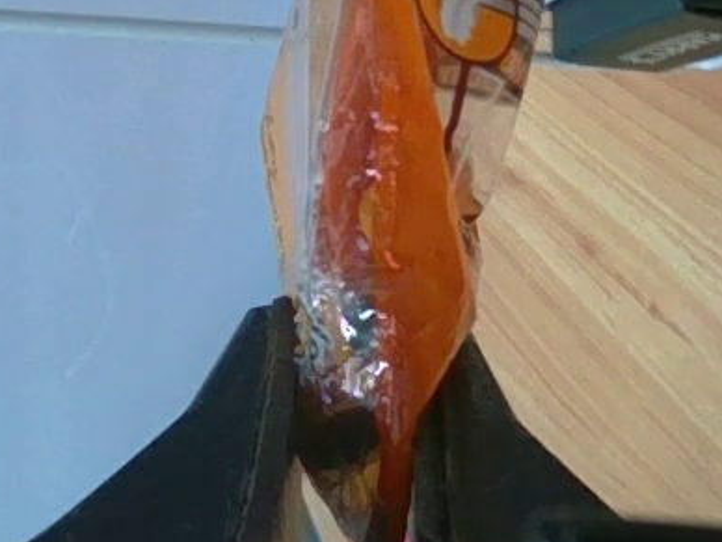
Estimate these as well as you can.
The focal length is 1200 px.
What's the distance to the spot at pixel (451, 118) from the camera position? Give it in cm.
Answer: The spot at pixel (451, 118) sits about 11cm away.
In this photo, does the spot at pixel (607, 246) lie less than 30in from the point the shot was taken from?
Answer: Yes
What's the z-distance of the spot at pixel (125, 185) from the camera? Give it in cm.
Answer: Approximately 61cm.
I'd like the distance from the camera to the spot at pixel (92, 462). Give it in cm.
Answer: It's 68cm away.
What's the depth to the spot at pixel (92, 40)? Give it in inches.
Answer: It's 22in away.
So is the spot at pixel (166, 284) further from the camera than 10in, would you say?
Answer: Yes
